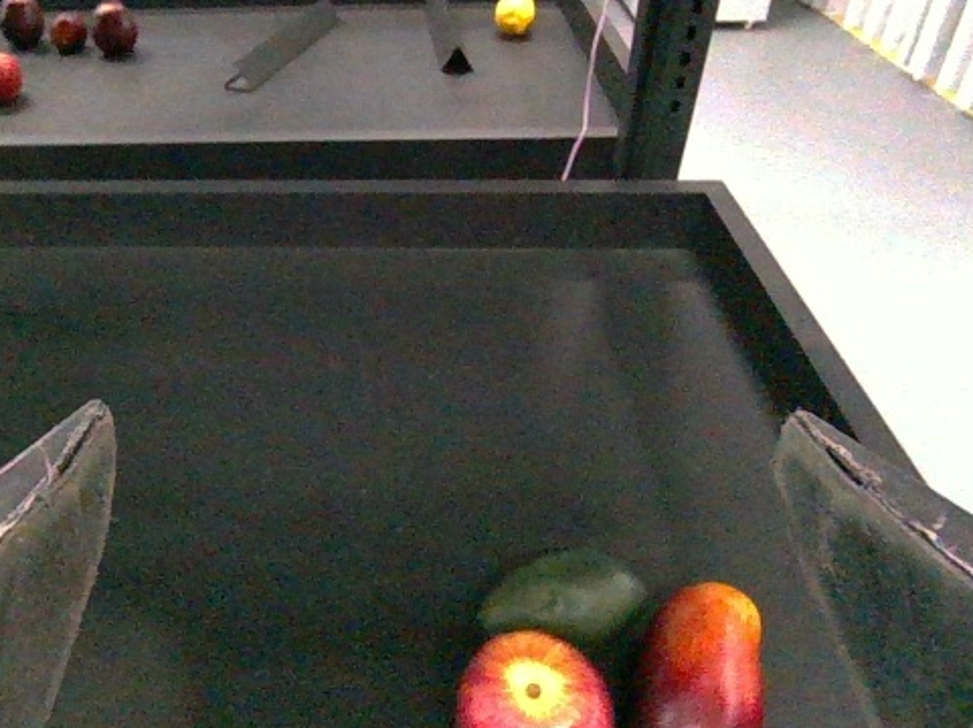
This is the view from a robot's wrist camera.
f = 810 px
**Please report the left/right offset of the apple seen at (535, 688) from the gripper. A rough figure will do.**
0.07 m right to line up with the apple seen at (535, 688).

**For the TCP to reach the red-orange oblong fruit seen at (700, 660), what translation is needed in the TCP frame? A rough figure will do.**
To get to the red-orange oblong fruit seen at (700, 660): 0.16 m right, 0.33 m down and 0.18 m forward.

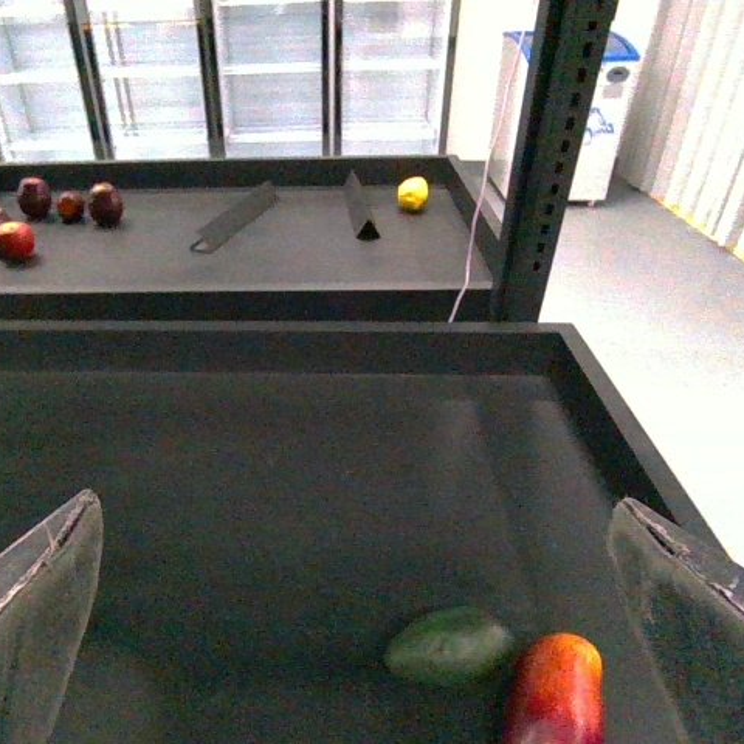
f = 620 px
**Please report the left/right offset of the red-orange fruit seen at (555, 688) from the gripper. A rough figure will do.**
0.16 m right to line up with the red-orange fruit seen at (555, 688).

